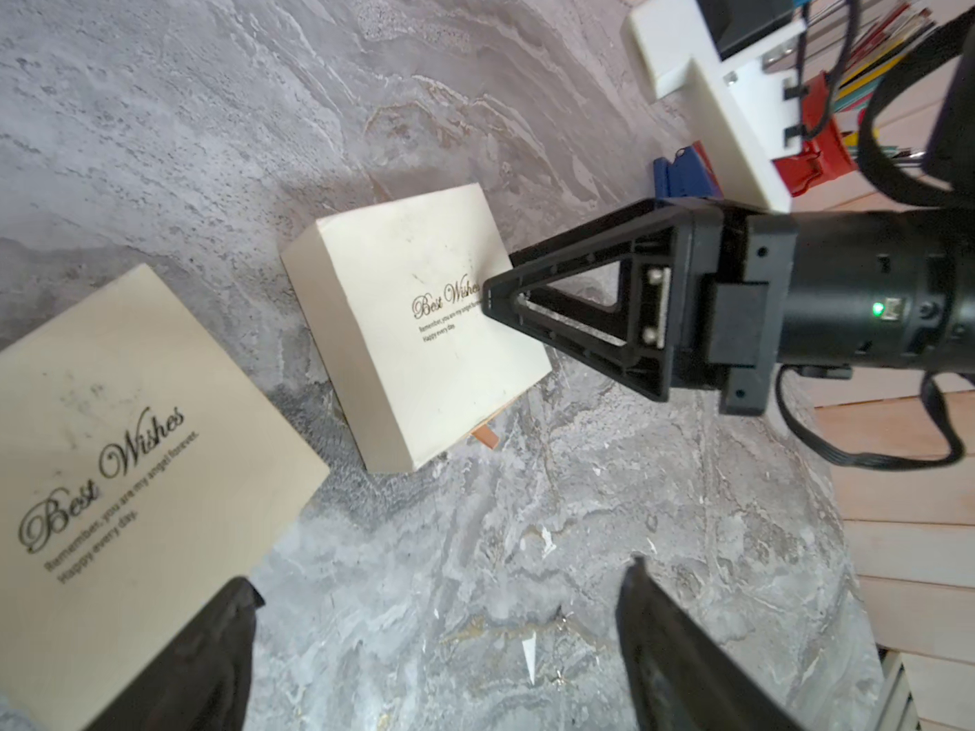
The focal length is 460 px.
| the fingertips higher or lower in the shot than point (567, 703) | Higher. |
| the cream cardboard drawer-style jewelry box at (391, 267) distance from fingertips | 11 centimeters. |
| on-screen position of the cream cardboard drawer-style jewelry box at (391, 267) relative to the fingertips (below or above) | Above. |
